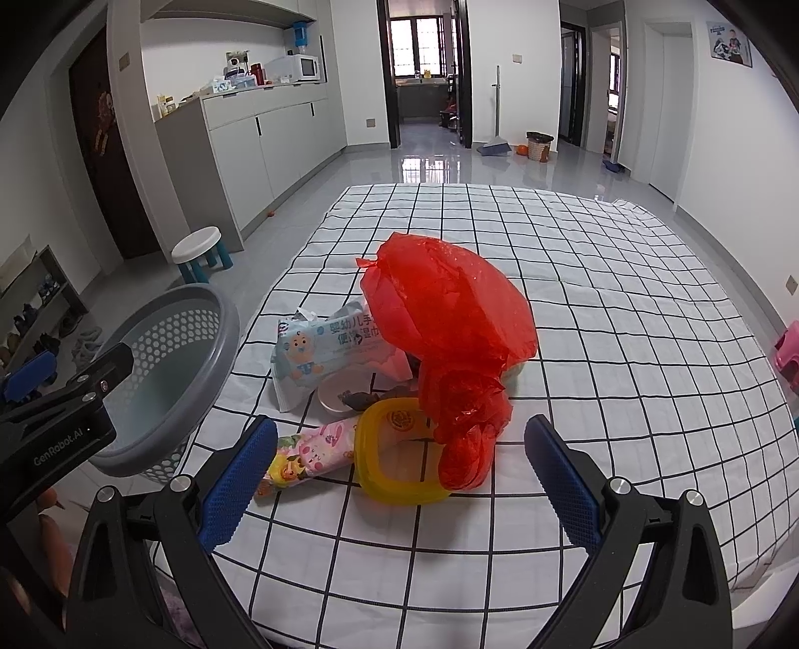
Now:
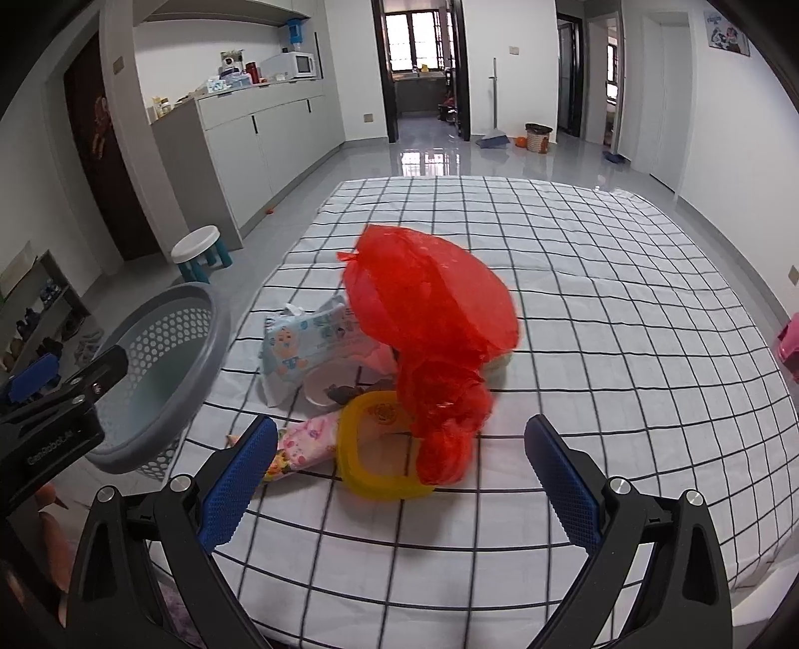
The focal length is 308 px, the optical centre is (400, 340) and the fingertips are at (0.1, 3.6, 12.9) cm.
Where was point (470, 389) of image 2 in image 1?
[492, 396]
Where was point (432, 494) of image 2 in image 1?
[448, 499]
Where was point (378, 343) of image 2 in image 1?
[395, 350]
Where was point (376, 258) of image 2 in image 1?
[399, 266]
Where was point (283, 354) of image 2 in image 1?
[298, 359]
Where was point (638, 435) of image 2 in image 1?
[643, 441]
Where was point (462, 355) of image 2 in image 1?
[483, 363]
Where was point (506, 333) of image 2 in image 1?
[525, 342]
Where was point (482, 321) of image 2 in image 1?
[505, 331]
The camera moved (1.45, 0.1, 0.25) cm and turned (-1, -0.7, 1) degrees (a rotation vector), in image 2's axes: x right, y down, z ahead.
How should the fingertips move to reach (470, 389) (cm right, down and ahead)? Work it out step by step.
In image 1: (492, 396)
Lens distortion: too large to triangulate
Depth ≈ 14.2 cm
Right of the camera = (x - centre x) * depth / focal length = (470 - 400) * 14.2 / 308 = 3.2 cm
Down from the camera = (y - centre y) * depth / focal length = (389 - 340) * 14.2 / 308 = 2.3 cm
From the fingertips = (right, down, depth) - fingertips = (3.2, 2.3, 14.2) - (0.1, 3.6, 12.9) = (3.1, -1.3, 1.3) cm
Is that point where the fingertips would close? no
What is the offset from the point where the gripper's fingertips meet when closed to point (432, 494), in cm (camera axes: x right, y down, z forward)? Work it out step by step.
In image 1: (448, 499)
Lens distortion: too large to triangulate
Depth ≈ 17.5 cm
Right of the camera ≈ 2.0 cm
Down from the camera ≈ 9.7 cm
From the fingertips = (right, down, depth) - fingertips = (2.0, 9.7, 17.5) - (0.1, 3.6, 12.9) = (1.9, 6.1, 4.6) cm
Is that point where the fingertips would close? no
